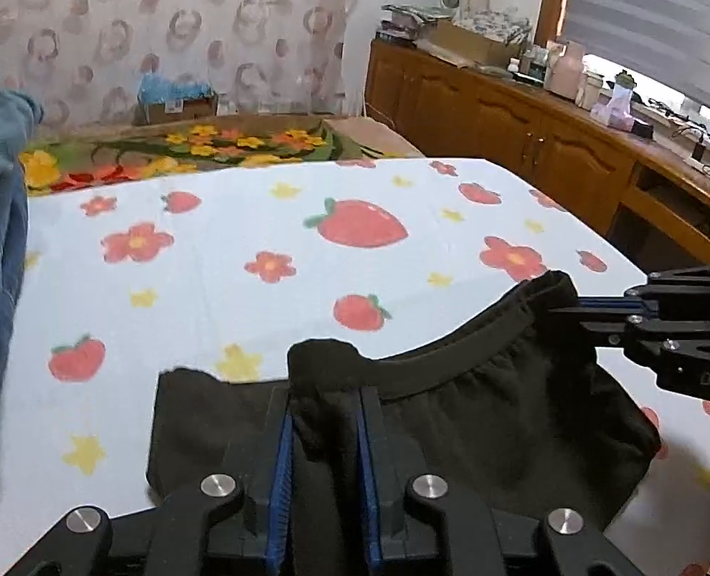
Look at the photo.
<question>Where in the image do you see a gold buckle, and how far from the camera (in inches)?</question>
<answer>I can't see the gold buckle here.</answer>
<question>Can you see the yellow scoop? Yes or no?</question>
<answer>no</answer>
<question>Where in the image do you see the white sheet, and how far from the camera (in inches)?</question>
<answer>264,230, 11.9 inches</answer>
<question>Please report the distance between the lens and the wooden cabinet at 537,151. Use a full sentence.</question>
<answer>Looking through the camera, the wooden cabinet at 537,151 is about 52.6 inches away.</answer>
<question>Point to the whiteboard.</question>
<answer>I can't answer that: there isn't a whiteboard in the photo.</answer>
